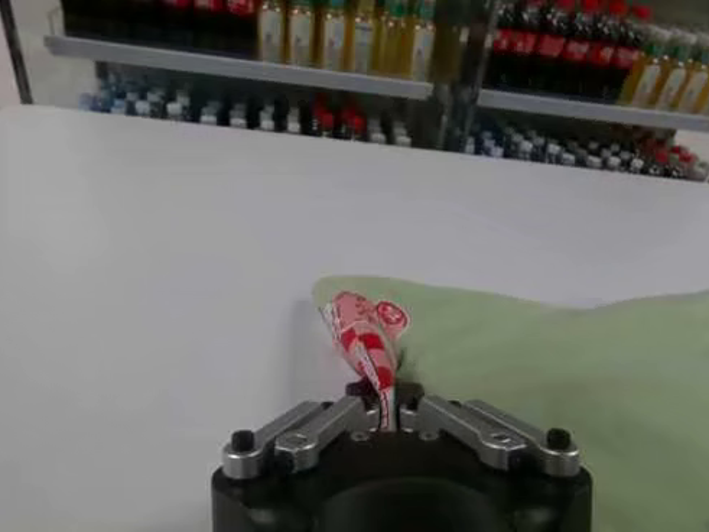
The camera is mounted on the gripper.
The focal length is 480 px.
Query: I'm trying to figure out how much farther back the surface at 517,36 is than the surface at 594,230. Any idea? Answer in a sentence.
Result: The depth offset of the surface at 517,36 relative to the surface at 594,230 is 72.1 cm.
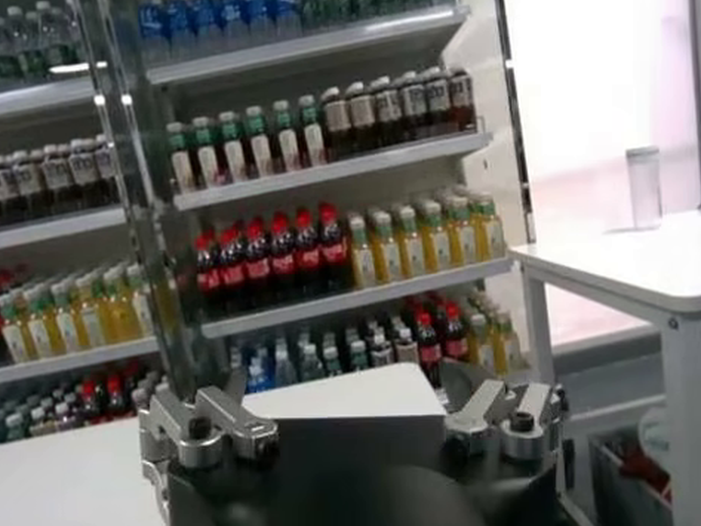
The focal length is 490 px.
Query: I'm trying to figure out how much farther back the surface at 697,105 is than the surface at 649,190. Any idea? Answer in a sentence.
Result: The depth offset of the surface at 697,105 relative to the surface at 649,190 is 94.2 cm.
